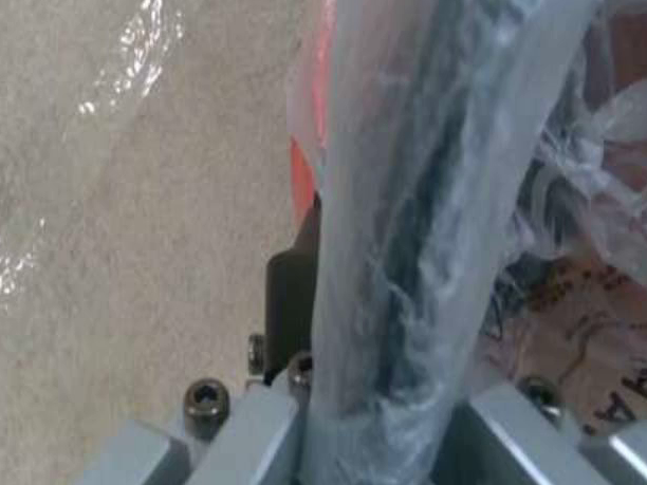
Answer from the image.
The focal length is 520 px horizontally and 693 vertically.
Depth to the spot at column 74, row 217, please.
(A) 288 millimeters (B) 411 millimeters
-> B
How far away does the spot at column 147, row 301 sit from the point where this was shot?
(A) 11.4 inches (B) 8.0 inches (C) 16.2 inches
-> C
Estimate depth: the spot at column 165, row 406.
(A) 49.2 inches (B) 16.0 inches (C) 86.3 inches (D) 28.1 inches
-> B
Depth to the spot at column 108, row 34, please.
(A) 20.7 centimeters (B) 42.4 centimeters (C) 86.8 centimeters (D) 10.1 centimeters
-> B
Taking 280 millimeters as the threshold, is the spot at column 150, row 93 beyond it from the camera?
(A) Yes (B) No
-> A
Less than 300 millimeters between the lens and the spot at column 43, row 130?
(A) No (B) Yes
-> A
